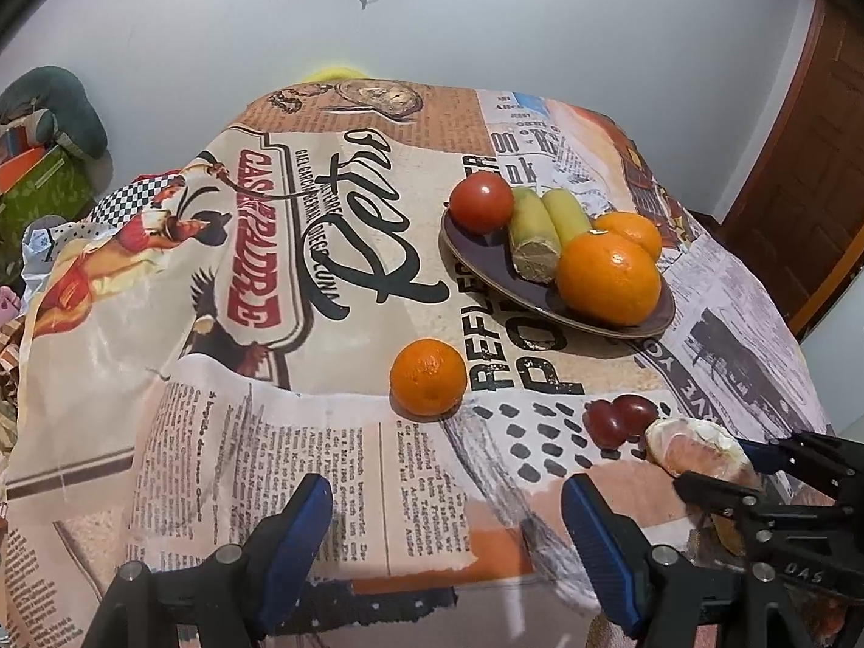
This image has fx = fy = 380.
**Question:** Does the loose mandarin at pixel (428, 376) measure less than 2 centimeters from side to side? Answer yes or no.
**Answer:** No.

**Question:** need distance the newspaper-print cloth at pixel (203, 445) to the tomato at pixel (481, 195)
[cm]
**Answer:** Approximately 23.0 centimeters.

